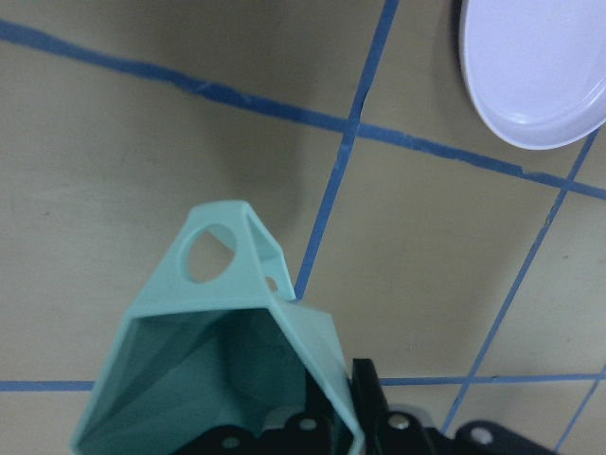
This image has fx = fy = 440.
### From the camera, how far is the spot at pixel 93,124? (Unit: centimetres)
Approx. 25.9 cm.

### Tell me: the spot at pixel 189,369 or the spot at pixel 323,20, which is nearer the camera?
The spot at pixel 189,369.

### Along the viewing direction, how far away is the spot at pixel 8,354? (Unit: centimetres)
Approx. 30.3 cm.

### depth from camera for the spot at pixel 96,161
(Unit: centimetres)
Approx. 26.8 cm.

